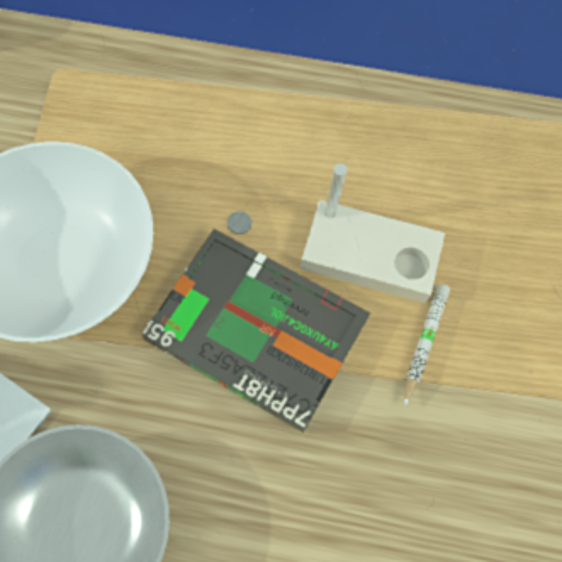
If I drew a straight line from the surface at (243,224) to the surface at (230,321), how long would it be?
97 millimeters.
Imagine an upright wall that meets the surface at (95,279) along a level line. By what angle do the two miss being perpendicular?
6°.
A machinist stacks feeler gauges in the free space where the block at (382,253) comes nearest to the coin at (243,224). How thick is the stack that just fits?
52 millimeters.
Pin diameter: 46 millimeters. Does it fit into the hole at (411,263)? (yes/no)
No.
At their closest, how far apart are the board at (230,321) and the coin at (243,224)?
11 millimeters.
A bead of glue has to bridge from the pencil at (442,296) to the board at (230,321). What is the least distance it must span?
45 millimeters.
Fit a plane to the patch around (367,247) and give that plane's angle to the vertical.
90°.
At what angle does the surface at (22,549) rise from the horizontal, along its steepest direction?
35°.
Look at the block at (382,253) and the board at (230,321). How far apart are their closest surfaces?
11 millimeters.
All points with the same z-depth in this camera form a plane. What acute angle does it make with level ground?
23°.
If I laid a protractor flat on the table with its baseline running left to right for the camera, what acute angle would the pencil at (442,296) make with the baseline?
69°.
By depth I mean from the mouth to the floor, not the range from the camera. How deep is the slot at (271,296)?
4 millimeters.
